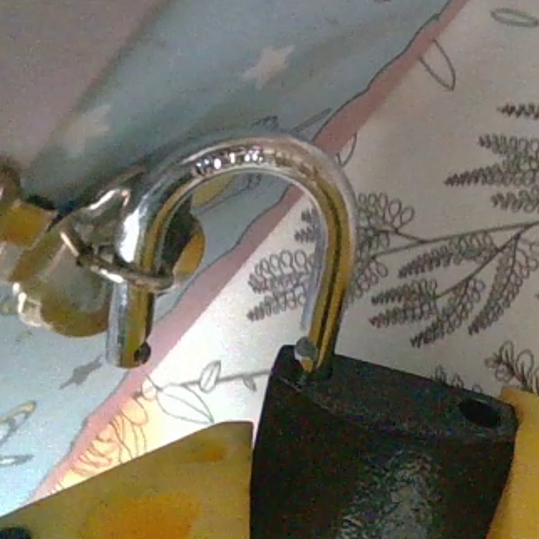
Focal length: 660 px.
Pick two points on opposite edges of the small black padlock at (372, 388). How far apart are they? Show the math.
Real span ~ 3.2 cm
Endpoints: (272, 370), (514, 415)
Span in the image = sqrt((514 - 272)**2 + (415 - 370)**2) = 246 px
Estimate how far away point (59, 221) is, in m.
0.067
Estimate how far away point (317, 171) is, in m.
0.077
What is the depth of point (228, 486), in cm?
7.1
